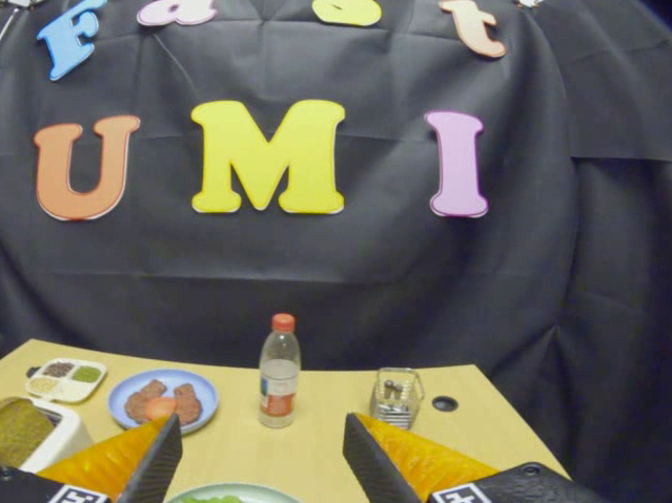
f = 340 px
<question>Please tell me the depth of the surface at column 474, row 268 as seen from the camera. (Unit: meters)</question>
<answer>About 0.875 m from the camera.</answer>
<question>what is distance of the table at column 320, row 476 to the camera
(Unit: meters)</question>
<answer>The camera is 0.384 m from the table at column 320, row 476.</answer>
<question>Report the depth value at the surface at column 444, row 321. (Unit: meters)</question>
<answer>The surface at column 444, row 321 sits about 0.894 m away.</answer>
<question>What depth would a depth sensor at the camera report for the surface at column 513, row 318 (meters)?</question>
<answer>0.907 m, roughly.</answer>
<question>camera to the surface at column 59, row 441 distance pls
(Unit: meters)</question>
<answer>Around 0.193 m.</answer>
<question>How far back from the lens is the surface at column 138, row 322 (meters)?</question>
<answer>0.746 m, roughly.</answer>
